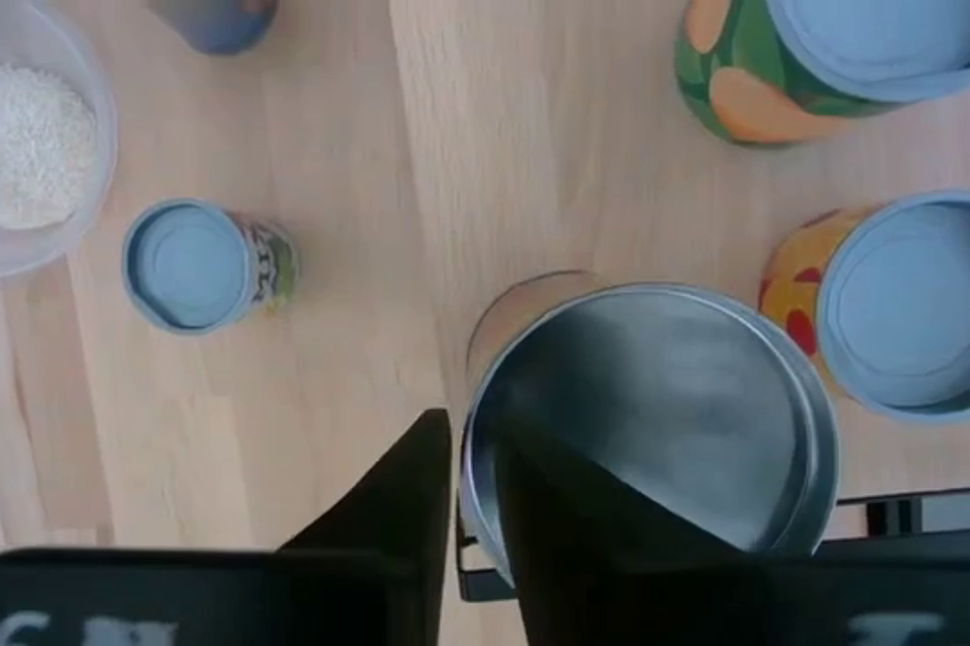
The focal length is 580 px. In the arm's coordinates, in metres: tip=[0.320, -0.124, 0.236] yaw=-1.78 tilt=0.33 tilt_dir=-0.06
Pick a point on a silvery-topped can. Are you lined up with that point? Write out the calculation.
Silvery-topped can: at (223, 26)
Where the gripper would land: (459, 376)
Gap right in the picture ≈ -0.125 m
Gap up in the picture ≈ 0.179 m
Picture right, in the arm's axes = (cos(yaw), sin(yaw)) = (cos(-1.78), sin(-1.78)) = (-0.208, -0.978)
Picture up, in the arm's axes = (-sin(yaw), cos(yaw)) = (0.978, -0.208)
Move = gap right × picture right + gap up × picture up = -0.125 × (-0.208, -0.978) + 0.179 × (0.978, -0.208) = (0.201, 0.085) m
Goal = tip + move = (0.320, -0.124) + (0.201, 0.085) = (0.521, -0.039) m
Length of the move = √(0.201² + 0.085²) = 0.218 m
Lined up (within 0.02 m)? 0.218 ≥ 0.02, so no
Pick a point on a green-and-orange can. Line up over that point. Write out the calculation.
Green-and-orange can: at (794, 65)
Where the gripper would land: (459, 376)
Gap right in the picture ≈ 0.081 m
Gap up in the picture ≈ 0.082 m
Picture right, in the arm's axes = (cos(yaw), sin(yaw)) = (cos(-1.78), sin(-1.78)) = (-0.208, -0.978)
Picture up, in the arm's axes = (-sin(yaw), cos(yaw)) = (0.978, -0.208)
Move = gap right × picture right + gap up × picture up = 0.081 × (-0.208, -0.978) + 0.082 × (0.978, -0.208) = (0.063, -0.096) m
Goal = tip + move = (0.320, -0.124) + (0.063, -0.096) = (0.383, -0.220) m
Length of the move = √(0.063² + (-0.096)²) = 0.115 m
Lined up to begin with (within 0.02 m)? 0.115 ≥ 0.02, so no
